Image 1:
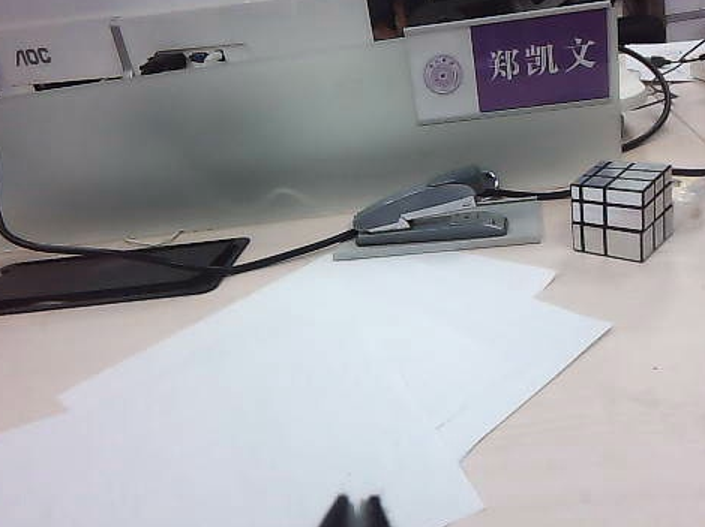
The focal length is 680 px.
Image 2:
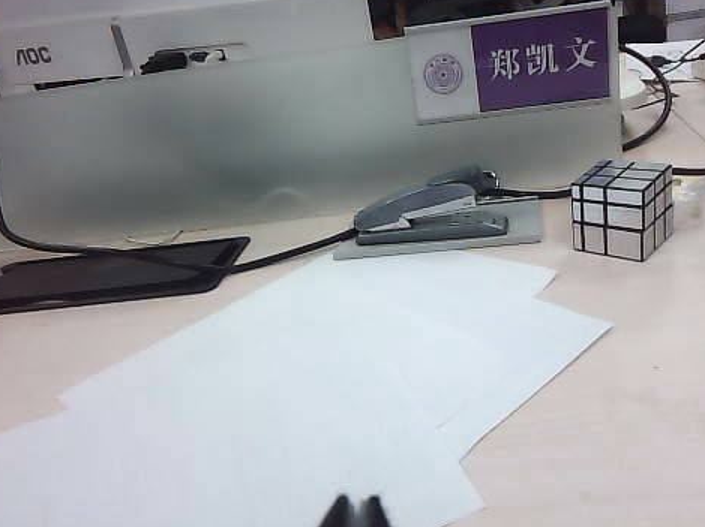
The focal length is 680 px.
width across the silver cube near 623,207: 3.0 inches
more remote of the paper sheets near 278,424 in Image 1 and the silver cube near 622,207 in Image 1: The silver cube
